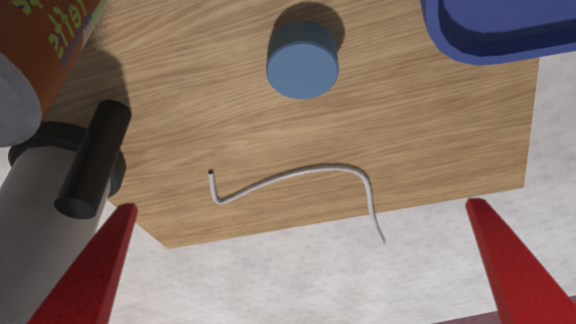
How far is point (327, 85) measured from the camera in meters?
0.268

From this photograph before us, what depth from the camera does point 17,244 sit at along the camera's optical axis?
0.271 meters

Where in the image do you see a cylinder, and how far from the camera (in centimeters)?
(302,60), 25.3 centimeters

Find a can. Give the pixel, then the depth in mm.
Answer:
(25,50), 165 mm

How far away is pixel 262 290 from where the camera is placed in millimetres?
592

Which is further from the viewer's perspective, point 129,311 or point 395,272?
point 129,311

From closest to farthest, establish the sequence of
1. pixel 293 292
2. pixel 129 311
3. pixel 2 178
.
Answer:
pixel 2 178 → pixel 293 292 → pixel 129 311

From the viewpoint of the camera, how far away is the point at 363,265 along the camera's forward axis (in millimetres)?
526

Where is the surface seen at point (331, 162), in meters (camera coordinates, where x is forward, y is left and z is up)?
(0.366, -0.038, 0.000)

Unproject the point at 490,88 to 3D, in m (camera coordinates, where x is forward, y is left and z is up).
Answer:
(0.299, -0.147, 0.053)

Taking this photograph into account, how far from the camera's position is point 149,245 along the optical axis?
49.3 cm

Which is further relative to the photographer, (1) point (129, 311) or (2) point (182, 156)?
(1) point (129, 311)

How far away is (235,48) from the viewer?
27.6cm

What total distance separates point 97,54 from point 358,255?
36.2 cm

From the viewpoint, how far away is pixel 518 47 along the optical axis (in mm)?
257

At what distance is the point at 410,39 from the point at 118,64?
0.198 meters

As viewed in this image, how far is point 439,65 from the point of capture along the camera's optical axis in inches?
11.17

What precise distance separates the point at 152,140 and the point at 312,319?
1.512 feet

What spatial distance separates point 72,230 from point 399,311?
514 mm
